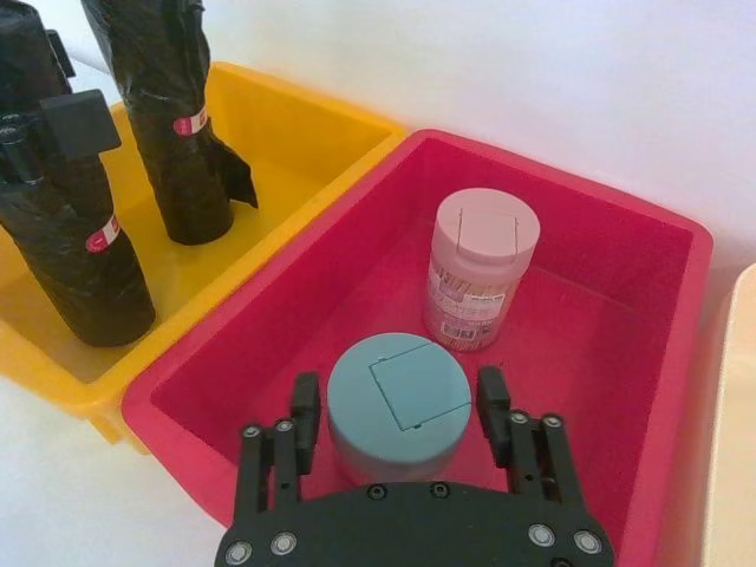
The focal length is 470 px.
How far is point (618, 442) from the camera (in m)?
0.190
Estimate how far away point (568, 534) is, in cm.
9.4
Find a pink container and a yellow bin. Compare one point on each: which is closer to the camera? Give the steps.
Pink container: pixel (487, 230), depth ≈ 21.7 cm
Yellow bin: pixel (308, 144), depth ≈ 34.6 cm
Depths: 21.7 < 34.6
Closer: pink container
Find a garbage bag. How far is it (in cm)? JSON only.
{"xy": [154, 44], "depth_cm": 21.8}
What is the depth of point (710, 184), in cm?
24.5
